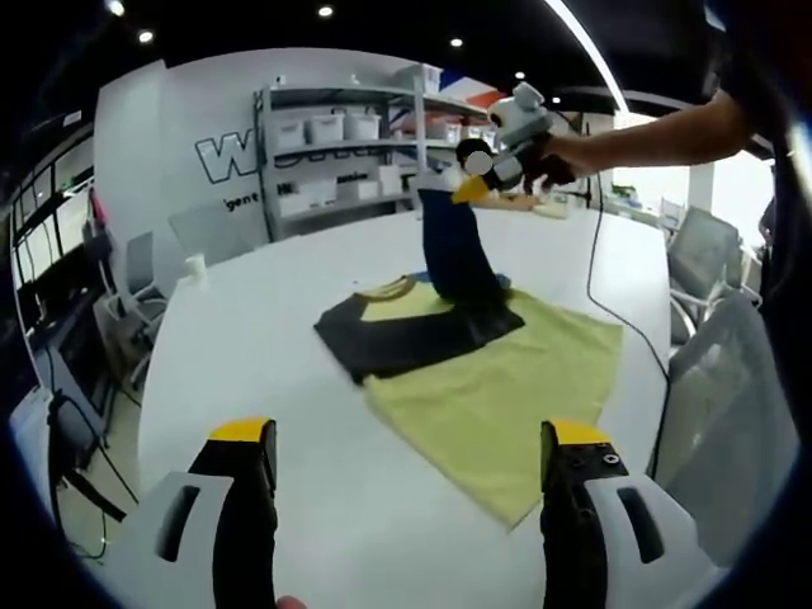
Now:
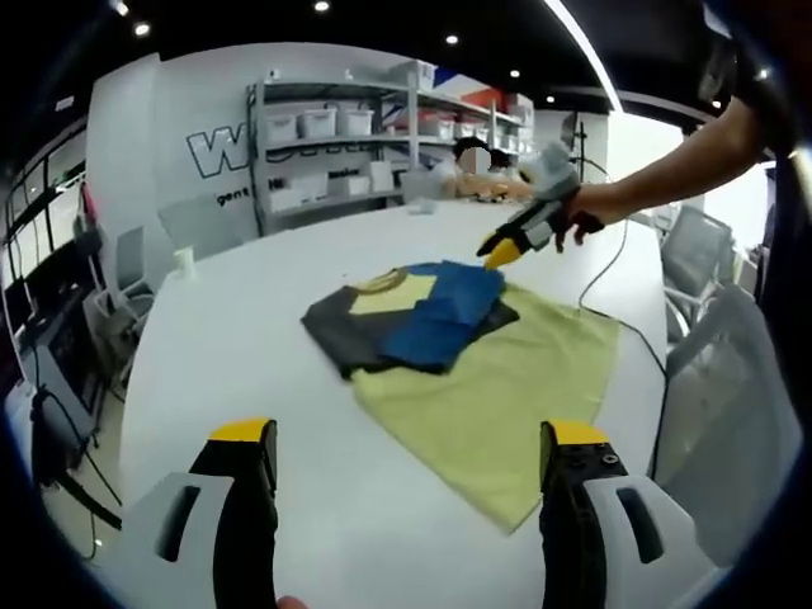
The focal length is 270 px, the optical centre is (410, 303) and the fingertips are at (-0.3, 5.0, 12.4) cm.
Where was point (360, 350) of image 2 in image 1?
[372, 357]
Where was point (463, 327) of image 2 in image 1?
[471, 334]
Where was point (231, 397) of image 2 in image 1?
[243, 401]
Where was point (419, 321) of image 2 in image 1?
[428, 328]
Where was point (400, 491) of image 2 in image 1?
[408, 491]
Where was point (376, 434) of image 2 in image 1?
[385, 437]
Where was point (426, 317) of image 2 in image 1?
[435, 324]
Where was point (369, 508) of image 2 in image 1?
[378, 506]
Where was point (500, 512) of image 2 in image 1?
[502, 512]
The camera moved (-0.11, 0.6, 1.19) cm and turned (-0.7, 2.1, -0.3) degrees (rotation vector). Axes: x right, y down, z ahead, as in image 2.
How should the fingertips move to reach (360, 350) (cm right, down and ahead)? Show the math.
Match in image 1: (372, 357)
Lens distortion: small
Corrected for the turn = (372, 357) rotated by (0.7, -2.1, 0.3) degrees = (362, 354)
Parallax in y = 354 - 350 = 4 px, too small to triangulate
Depth ≈ 31.9 cm
Right of the camera ≈ -6.0 cm
Down from the camera ≈ 5.7 cm
Offset = (right, down, depth) - fingertips = (-6.0, 5.7, 31.9) - (-0.3, 5.0, 12.4) = (-5.7, 0.7, 19.5) cm
Between the fingers? no
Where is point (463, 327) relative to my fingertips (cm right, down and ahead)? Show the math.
Match in image 1: (471, 334)
Lens distortion: small
Corrected for the turn = (471, 334) rotated by (0.7, -2.1, 0.3) degrees = (460, 331)
Parallax in y = 331 - 327 = 4 px, too small to triangulate
Depth ≈ 35.2 cm
Right of the camera = (x - centre x) * depth / focal length = (463 - 410) * 35.2 / 270 = 6.9 cm
Down from the camera = (y - centre y) * depth / focal length = (327 - 303) * 35.2 / 270 = 3.1 cm
Offset = (right, down, depth) - fingertips = (6.9, 3.1, 35.2) - (-0.3, 5.0, 12.4) = (7.2, -1.9, 22.8) cm
Between the fingers? no
